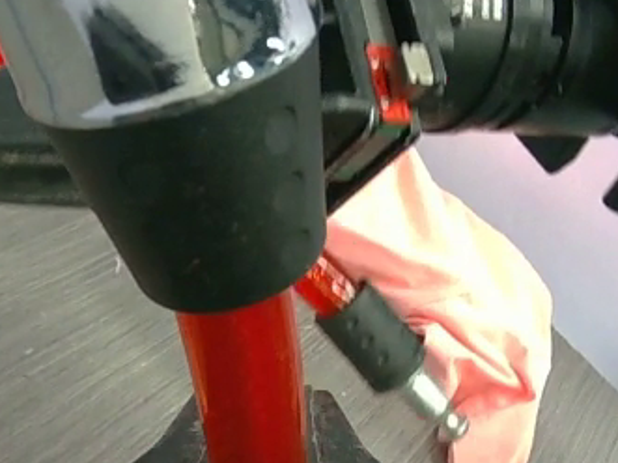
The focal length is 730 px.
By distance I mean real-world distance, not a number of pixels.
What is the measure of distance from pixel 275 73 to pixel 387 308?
0.12 metres

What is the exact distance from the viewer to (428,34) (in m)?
0.17

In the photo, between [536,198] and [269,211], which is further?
[536,198]

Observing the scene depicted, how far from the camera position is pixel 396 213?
60.0 centimetres

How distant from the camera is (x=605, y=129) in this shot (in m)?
0.24

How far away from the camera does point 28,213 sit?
0.44 metres

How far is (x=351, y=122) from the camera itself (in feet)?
0.52

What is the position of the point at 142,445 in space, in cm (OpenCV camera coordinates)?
(-8.9, 11.5, 38.0)

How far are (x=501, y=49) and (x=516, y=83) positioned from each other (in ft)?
0.04

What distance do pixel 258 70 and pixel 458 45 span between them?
14.5 centimetres

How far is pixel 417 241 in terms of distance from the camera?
0.58 metres

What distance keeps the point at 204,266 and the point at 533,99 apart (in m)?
0.17

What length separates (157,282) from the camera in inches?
2.95

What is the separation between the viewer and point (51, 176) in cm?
15.0

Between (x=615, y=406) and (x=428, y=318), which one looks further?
(x=615, y=406)

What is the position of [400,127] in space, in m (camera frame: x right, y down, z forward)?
(0.020, -0.022, 0.168)

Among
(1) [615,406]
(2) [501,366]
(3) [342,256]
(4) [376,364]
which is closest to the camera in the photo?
(4) [376,364]

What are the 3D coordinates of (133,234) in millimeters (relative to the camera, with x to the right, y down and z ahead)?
(-17, 0, 70)

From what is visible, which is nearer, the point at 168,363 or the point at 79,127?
the point at 79,127

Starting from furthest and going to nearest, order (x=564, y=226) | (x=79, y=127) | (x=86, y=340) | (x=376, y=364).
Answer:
(x=564, y=226)
(x=86, y=340)
(x=376, y=364)
(x=79, y=127)

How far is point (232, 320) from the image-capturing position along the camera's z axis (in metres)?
0.08

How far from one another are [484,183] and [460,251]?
0.481ft

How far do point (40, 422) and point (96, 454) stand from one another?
0.108 feet
